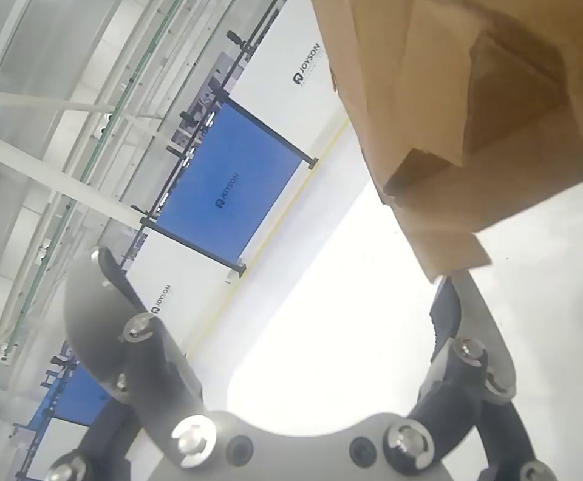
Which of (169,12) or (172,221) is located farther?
(169,12)

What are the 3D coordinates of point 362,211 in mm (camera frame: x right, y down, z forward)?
(146, -59, 594)

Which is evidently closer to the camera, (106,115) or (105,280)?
(105,280)

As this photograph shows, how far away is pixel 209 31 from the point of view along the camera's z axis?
4.861m

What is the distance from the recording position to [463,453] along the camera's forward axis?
23.4 centimetres

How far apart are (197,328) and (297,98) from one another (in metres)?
3.136

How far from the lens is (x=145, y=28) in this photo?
4.539 metres

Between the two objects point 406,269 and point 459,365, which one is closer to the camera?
point 459,365

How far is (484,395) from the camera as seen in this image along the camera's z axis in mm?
76

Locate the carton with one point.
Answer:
(472, 81)

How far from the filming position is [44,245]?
4609mm

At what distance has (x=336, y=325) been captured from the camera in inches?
18.99

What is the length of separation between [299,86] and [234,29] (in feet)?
9.238

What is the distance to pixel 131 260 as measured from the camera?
3.605 metres

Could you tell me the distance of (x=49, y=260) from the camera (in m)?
4.628

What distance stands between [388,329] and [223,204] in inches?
125.85

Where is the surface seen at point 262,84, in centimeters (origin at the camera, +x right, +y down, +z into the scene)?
(-29.0, -157.2, 294.8)

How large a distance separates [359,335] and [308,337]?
133 millimetres
